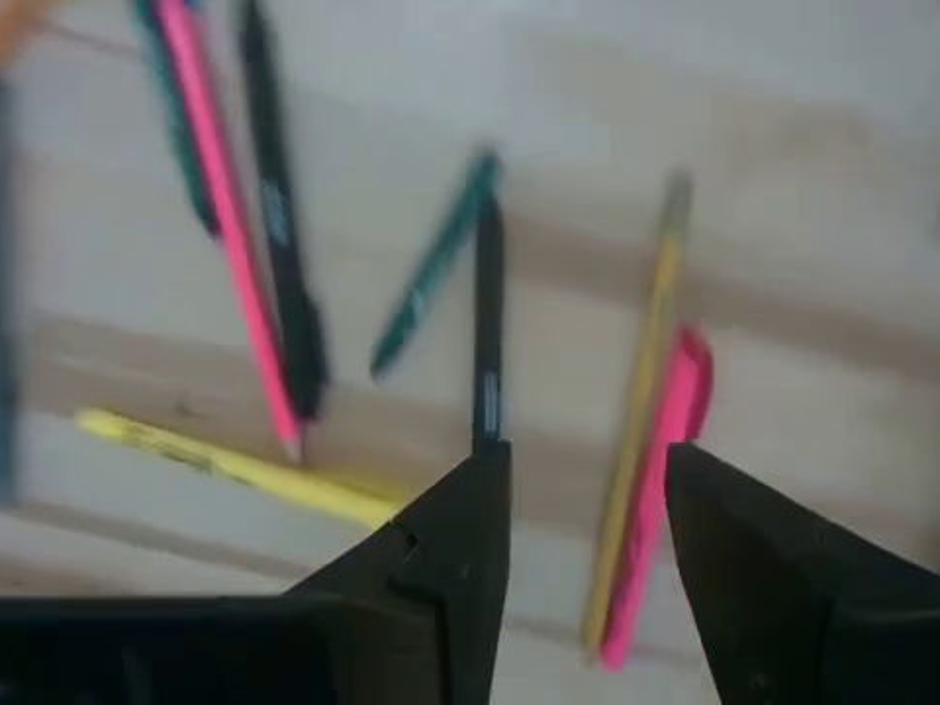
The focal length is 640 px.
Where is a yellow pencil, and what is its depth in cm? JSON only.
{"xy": [649, 369], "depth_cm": 23.8}
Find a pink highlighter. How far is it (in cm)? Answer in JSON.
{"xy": [688, 382], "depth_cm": 23.8}
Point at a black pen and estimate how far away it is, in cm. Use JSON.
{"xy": [300, 314], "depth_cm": 22.6}
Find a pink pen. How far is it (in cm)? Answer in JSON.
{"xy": [247, 290], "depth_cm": 22.4}
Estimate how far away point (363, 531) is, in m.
0.247
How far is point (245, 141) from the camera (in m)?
0.219
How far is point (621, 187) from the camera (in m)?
0.226
